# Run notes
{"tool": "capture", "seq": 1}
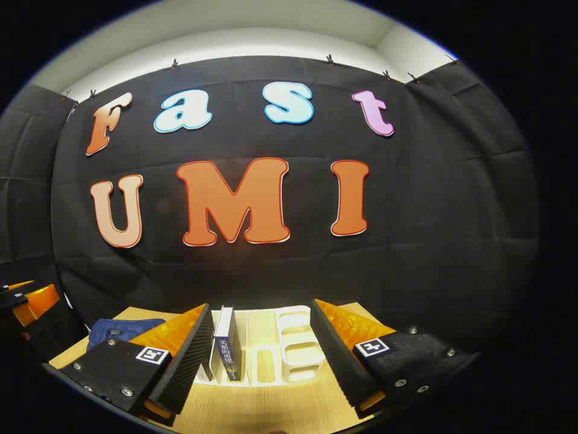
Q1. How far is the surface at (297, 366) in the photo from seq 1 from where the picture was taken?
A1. 29.8cm

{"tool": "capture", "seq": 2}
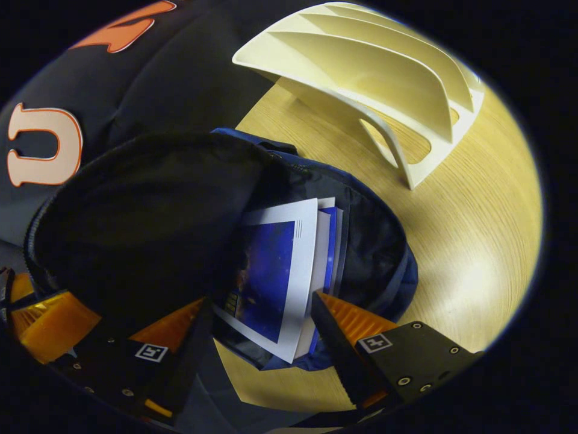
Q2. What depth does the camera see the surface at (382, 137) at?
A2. 20.6cm

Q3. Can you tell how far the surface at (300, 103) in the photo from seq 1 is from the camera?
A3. 62.9cm

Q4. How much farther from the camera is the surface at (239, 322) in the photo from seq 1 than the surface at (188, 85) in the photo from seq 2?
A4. 20.9cm

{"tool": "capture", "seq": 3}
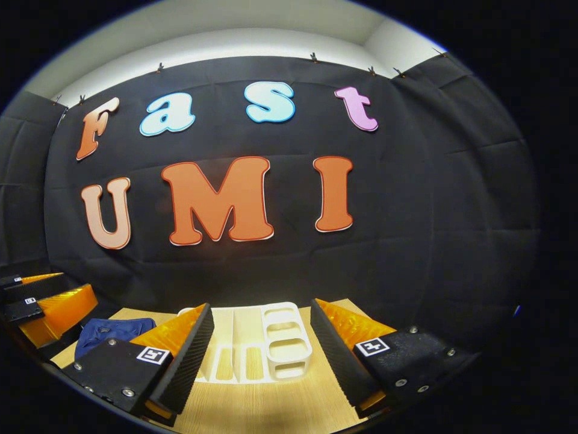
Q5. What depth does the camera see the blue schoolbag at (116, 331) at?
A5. 30.4cm

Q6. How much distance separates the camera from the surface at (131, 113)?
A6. 48.0cm

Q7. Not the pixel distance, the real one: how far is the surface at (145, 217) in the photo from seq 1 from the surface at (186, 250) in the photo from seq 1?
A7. 20.9cm

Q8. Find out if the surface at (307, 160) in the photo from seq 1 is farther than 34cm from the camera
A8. Yep

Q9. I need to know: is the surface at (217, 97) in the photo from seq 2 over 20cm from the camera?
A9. Yep

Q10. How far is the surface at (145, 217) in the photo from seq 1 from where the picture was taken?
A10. 54.7cm

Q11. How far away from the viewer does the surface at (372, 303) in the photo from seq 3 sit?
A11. 82.2cm

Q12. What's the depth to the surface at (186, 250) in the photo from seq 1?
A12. 59.9cm

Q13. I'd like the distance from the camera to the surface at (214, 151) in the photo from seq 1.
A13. 58.0cm

